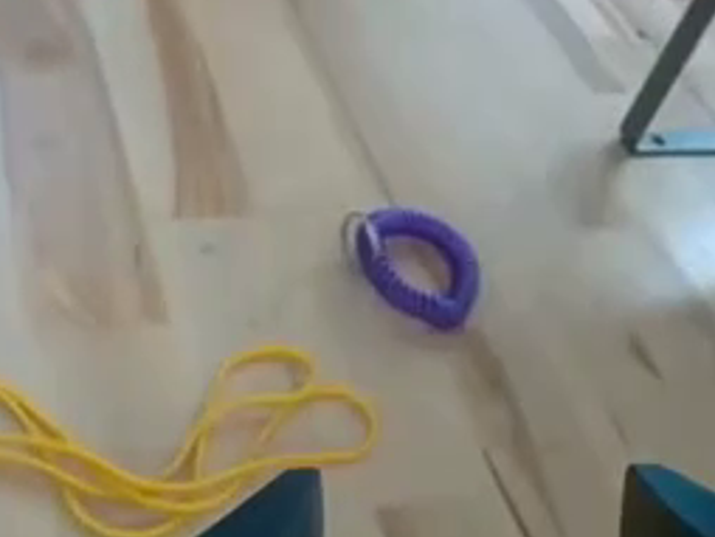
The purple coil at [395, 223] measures 5.2 centimetres across.
